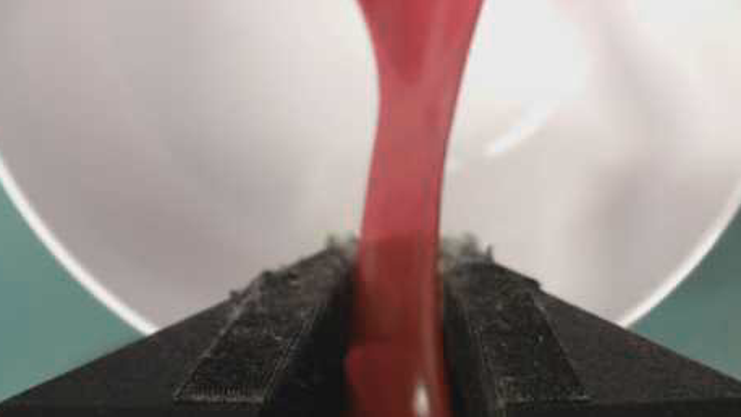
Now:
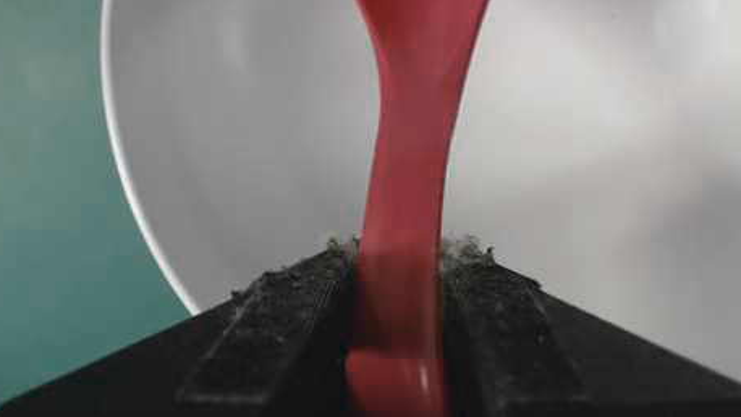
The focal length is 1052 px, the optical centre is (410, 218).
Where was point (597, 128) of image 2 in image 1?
[486, 63]
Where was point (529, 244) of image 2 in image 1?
hidden
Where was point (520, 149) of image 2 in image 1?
hidden
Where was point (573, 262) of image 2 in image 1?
[465, 203]
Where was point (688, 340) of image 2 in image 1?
[572, 283]
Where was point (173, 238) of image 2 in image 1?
[41, 201]
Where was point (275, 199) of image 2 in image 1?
[152, 153]
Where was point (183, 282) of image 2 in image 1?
[53, 246]
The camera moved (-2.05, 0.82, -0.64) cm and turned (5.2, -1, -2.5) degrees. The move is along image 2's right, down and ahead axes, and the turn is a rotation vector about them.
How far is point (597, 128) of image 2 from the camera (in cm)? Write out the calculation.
In image 1: (486, 63)
Lens distortion: small
Corrected for the turn = (486, 63) rotated by (-5.2, 1, 2.5) degrees = (508, 163)
Disparity in x = 508 - 597 = -89 px
Pixels from centre = 508 - 410 = 98 px
Depth = (focal length * move right - pixels from centre * move ahead) / disparity = (1052 * (-2.05) - 98 * (-0.64)) / (-89) = (-2156.6 - (-62.72)) / (-89) = -2093.88 / (-89) = 23.5 cm
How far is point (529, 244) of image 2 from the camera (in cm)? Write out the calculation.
In image 1: hidden, so can't triangulate
Estimated depth: about 24.0 cm
